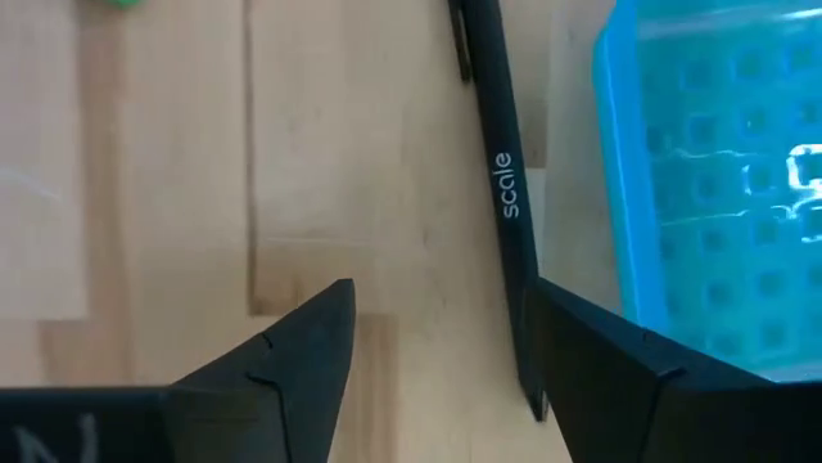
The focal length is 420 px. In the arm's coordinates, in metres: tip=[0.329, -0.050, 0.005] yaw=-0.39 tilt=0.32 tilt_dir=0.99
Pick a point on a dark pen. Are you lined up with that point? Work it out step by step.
Dark pen: pixel (504, 193)
Where the gripper would land: (444, 294)
Offset right in the image ≈ 0.017 m
Offset up in the image ≈ 0.029 m
Image right, in the arm's axes = (cos(yaw), sin(yaw)) = (cos(-0.39), sin(-0.39)) = (0.925, -0.380)
Image up, in the arm's axes = (-sin(yaw), cos(yaw)) = (0.380, 0.925)
Move = offset right × image right + offset up × image up = 0.017 × (0.925, -0.380) + 0.029 × (0.380, 0.925) = (0.027, 0.020) m
New position = tip + move = (0.329, -0.050) + (0.027, 0.020) = (0.356, -0.030) m
Length of the move = √(0.027² + 0.020²) = 0.034 m
Lined up (within 0.02 m)? 0.034 ≥ 0.02, so no
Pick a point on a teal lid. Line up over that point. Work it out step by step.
Teal lid: pixel (719, 181)
Where the gripper would land: (444, 294)
Offset right in the image ≈ 0.088 m
Offset up in the image ≈ 0.034 m
Image right, in the arm's axes = (cos(yaw), sin(yaw)) = (cos(-0.39), sin(-0.39)) = (0.925, -0.380)
Image up, in the arm's axes = (-sin(yaw), cos(yaw)) = (0.380, 0.925)
Move = offset right × image right + offset up × image up = 0.088 × (0.925, -0.380) + 0.034 × (0.380, 0.925) = (0.094, -0.002) m
New position = tip + move = (0.329, -0.050) + (0.094, -0.002) = (0.423, -0.052) m
Length of the move = √(0.094² + (-0.002)²) = 0.094 m
Already lined up (within 0.02 m)? 0.094 ≥ 0.02, so no
